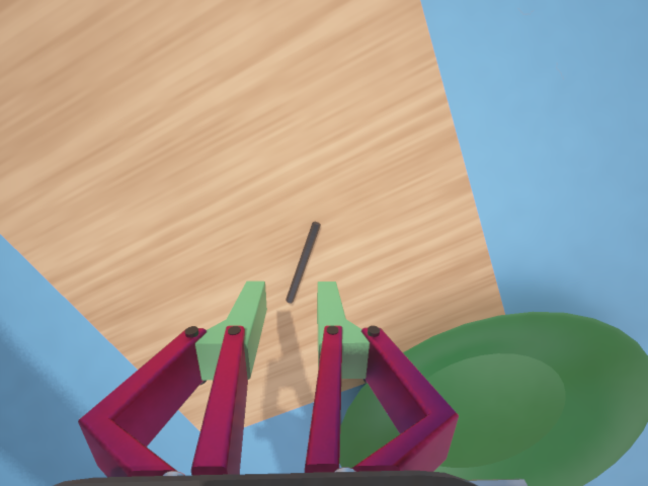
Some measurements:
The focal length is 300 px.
### From the camera, how far is point [320, 250]?
A) 7.3 in B) 34.9 in C) 15.9 in D) 3.3 in
A

### Is the plate @ [523, 399] more in the foreground than point [413, 140]?
A) No B) Yes
A

### nearer the camera? point [217, 57] or point [481, 349]
A) point [217, 57] B) point [481, 349]
A

### Between the plate @ [523, 399] and point [547, 150], how far is it?
A) 5.3 in B) 7.7 in
B

